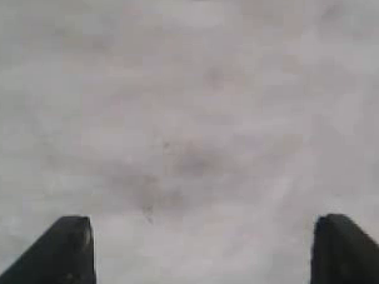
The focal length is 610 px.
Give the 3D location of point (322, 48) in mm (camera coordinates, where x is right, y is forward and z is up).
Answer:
(35, 159, 24)

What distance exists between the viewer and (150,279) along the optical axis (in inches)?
7.01

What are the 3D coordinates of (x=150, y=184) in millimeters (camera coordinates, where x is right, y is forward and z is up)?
(-11, 169, -11)

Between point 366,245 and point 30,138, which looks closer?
point 366,245

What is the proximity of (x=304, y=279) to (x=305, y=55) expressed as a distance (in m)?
0.065

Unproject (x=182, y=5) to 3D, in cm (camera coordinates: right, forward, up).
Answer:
(-0.2, 15.5, 3.5)

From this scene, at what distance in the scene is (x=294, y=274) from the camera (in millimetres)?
179

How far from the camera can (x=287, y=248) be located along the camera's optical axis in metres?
0.176

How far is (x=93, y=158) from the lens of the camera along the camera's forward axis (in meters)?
0.166

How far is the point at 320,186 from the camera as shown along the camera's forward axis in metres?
0.171

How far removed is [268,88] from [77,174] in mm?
56

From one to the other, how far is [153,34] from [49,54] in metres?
0.027

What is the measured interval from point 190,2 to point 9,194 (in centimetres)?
7.1

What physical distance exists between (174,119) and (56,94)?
0.031 meters

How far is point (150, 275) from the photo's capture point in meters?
0.178

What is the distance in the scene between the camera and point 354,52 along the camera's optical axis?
0.523 ft

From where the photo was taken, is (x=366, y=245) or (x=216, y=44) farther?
(x=216, y=44)

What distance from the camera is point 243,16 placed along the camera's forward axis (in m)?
0.156

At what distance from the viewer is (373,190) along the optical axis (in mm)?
172

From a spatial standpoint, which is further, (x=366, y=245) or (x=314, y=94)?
(x=314, y=94)

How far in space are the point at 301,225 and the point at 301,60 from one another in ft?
0.154
